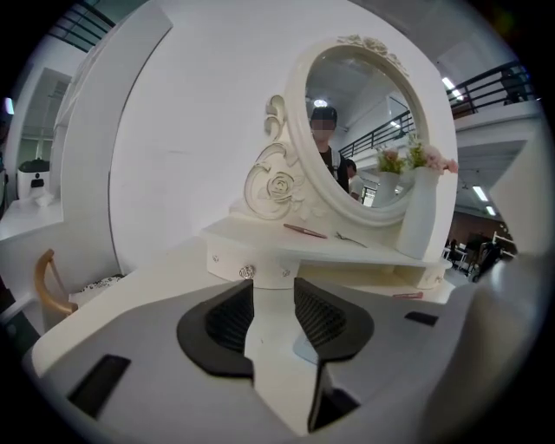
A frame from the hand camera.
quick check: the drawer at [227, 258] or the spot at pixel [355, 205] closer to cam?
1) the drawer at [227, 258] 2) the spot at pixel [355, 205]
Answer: 1
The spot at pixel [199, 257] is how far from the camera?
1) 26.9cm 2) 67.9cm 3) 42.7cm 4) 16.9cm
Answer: 1
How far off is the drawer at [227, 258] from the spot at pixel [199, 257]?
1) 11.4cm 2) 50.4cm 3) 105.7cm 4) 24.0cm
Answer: 1
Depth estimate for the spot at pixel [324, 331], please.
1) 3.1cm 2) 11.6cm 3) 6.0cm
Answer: 3
